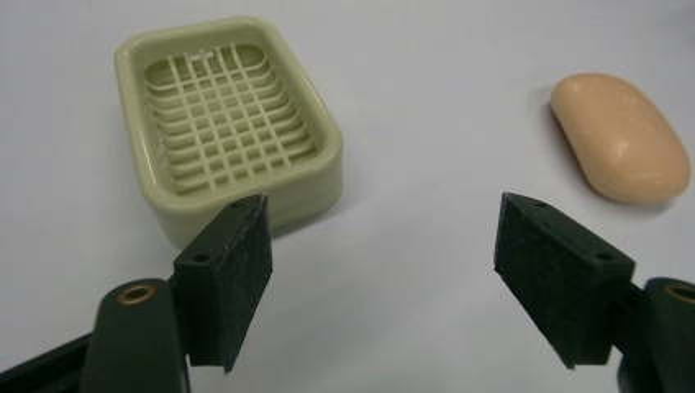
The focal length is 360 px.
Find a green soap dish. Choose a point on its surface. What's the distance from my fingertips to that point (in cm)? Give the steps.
Where the fingertips would meet: at (377, 220), depth ≈ 11.4 cm
Green soap dish: at (235, 135), depth ≈ 17.0 cm
Ahead = object depth - fingertip depth = 17.0 - 11.4 = 5.6 cm
Right of the fingertips ≈ -6.3 cm
Down from the fingertips ≈ -3.7 cm
Total distance = sqrt(ahead^2 + right^2 + down^2) = sqrt(5.6^2 + (-6.3)^2 + (-3.7)^2) = 9.2 cm
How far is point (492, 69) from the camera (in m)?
0.24
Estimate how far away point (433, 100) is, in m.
0.22
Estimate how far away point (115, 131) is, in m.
0.19
